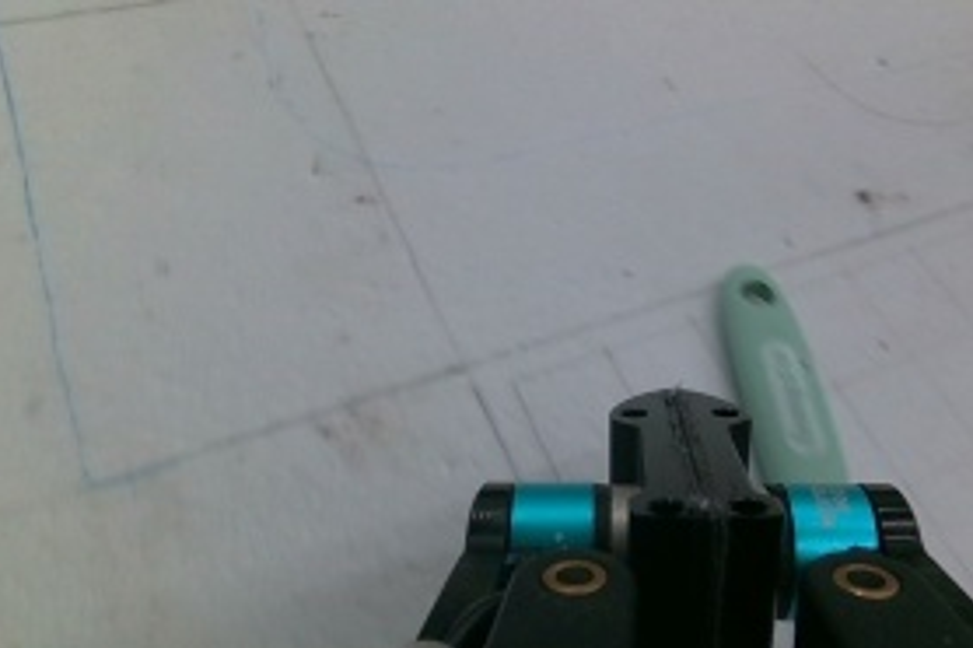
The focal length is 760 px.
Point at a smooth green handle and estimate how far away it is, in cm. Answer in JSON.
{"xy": [803, 457], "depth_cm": 12.6}
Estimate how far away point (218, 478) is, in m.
0.125
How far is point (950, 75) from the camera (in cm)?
21.3
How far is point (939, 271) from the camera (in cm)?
17.2
